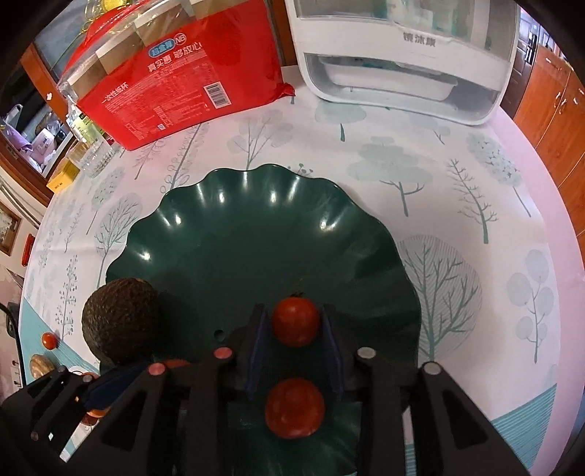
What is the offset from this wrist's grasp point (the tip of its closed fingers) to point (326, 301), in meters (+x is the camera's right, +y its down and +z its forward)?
(0.019, -0.007, 0.002)

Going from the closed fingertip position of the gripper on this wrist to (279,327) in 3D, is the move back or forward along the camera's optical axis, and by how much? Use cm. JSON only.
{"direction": "back", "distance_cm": 1.9}

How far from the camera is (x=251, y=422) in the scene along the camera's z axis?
0.110 m

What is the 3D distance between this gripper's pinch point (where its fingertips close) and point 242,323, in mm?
36

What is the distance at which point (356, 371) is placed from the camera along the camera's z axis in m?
0.073

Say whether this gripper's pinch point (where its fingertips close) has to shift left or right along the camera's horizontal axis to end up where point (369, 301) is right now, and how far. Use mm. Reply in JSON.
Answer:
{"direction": "right", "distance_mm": 42}

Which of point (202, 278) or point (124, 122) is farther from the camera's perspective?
point (124, 122)

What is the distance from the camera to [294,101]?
0.787 ft

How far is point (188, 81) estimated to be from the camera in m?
0.186

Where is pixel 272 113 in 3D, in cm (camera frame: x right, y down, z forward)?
(-2.5, -16.8, 23.4)

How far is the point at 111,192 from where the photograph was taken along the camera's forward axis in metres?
0.245

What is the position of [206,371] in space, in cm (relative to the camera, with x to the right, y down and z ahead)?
(-3.1, 4.2, 6.6)

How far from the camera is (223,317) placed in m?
0.140

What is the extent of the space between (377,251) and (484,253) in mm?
105

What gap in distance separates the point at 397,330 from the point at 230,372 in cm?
8.6

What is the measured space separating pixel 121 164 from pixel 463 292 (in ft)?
1.540

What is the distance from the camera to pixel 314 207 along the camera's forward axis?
0.146 m

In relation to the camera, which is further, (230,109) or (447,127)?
(230,109)

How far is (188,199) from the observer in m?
0.169

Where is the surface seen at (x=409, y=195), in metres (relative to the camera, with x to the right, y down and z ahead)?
(0.095, -0.046, 0.160)

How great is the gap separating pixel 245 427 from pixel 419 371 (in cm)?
11.3

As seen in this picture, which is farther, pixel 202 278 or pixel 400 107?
pixel 400 107

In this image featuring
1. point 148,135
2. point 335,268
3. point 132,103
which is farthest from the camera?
point 148,135

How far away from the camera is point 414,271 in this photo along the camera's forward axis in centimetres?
13.7

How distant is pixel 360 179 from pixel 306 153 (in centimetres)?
5.9

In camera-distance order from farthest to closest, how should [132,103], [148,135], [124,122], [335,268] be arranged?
[148,135] > [124,122] > [132,103] > [335,268]

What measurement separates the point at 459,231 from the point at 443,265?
1.43 inches
